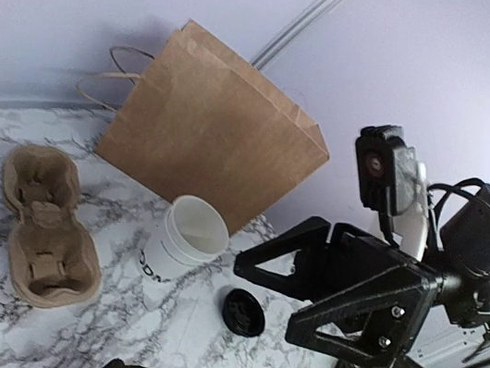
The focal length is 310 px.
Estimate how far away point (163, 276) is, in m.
0.415
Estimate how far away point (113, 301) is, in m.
0.373
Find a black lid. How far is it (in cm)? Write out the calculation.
Position in the image: (243, 313)
Edge pixels: (231, 291), (253, 336)
Span in pixels = √((253 - 231)² + (336 - 291)²) = 50 px
Real span ≈ 8.6 cm
Depth = focal length × real span / span in pixels = 310 × 8.6 / 50 = 53.3 cm
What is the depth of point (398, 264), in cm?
17.1
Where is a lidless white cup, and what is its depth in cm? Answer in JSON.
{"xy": [169, 260], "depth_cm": 38.3}
